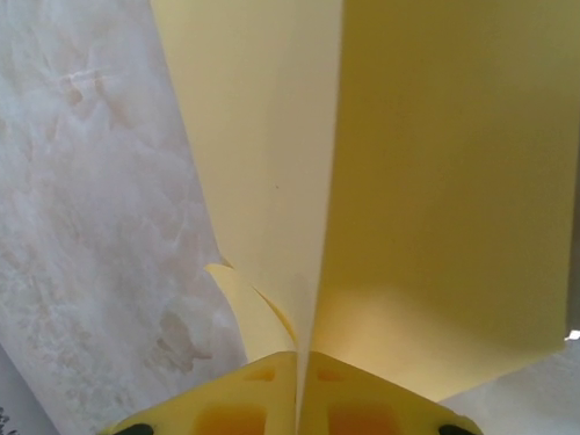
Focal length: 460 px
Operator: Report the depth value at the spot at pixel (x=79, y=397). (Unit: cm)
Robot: 39.3
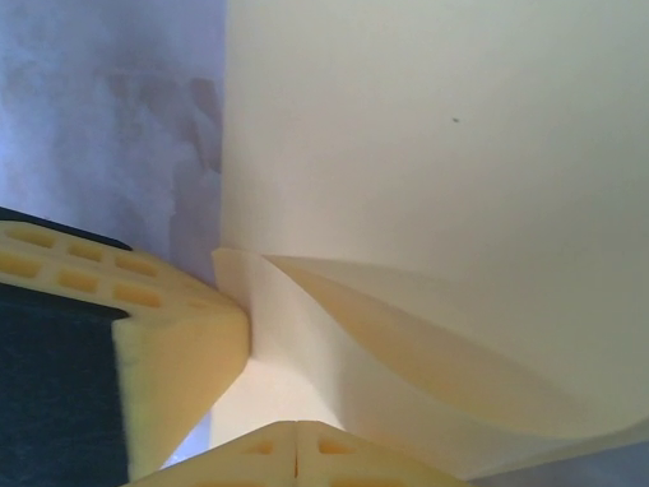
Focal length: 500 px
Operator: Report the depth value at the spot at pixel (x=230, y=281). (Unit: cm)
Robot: 12.0
